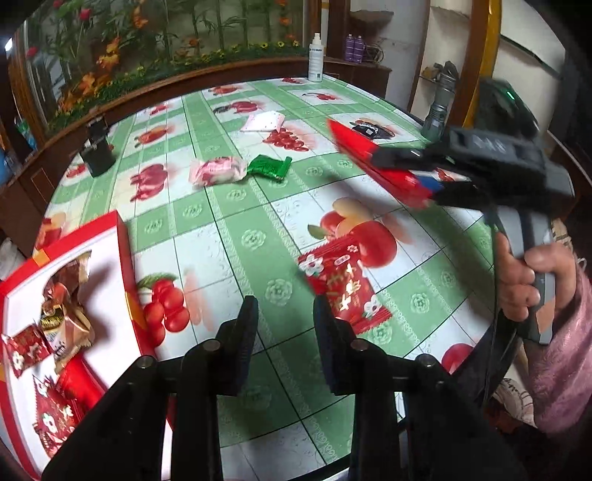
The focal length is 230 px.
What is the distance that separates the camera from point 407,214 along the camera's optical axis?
0.765 ft

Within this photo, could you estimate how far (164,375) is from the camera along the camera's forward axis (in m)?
0.064

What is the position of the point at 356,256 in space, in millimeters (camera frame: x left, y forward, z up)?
(-51, 156, -10)

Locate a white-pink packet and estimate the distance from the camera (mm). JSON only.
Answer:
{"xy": [263, 122], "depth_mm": 336}

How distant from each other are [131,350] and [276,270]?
0.463 feet

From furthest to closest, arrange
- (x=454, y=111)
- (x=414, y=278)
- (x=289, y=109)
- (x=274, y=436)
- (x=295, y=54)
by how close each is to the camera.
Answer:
(x=295, y=54) > (x=454, y=111) > (x=289, y=109) > (x=414, y=278) > (x=274, y=436)

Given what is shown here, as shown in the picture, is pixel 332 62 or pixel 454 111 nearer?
pixel 454 111

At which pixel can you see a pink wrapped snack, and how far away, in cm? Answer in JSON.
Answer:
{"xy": [217, 171], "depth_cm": 24.1}

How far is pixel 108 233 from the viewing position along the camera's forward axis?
0.204 m

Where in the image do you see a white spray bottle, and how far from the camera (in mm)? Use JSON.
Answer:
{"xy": [315, 57], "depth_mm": 522}

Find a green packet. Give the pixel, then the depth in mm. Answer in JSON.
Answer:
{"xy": [268, 167], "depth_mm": 256}

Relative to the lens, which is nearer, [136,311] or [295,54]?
[136,311]

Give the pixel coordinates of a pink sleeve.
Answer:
[559, 363]

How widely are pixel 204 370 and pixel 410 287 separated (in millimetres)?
181

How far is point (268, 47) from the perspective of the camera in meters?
1.014

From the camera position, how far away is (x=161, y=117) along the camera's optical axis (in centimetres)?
43.8

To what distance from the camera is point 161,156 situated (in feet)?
1.026

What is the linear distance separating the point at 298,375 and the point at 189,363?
0.327 ft

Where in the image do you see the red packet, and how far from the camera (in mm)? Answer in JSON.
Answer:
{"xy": [370, 163], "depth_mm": 160}

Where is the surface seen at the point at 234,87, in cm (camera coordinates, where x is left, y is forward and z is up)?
(14.6, 54.4, 45.5)

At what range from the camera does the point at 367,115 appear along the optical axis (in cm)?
41.5

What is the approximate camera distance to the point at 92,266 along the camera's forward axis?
178 mm

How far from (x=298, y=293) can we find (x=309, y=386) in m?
0.073
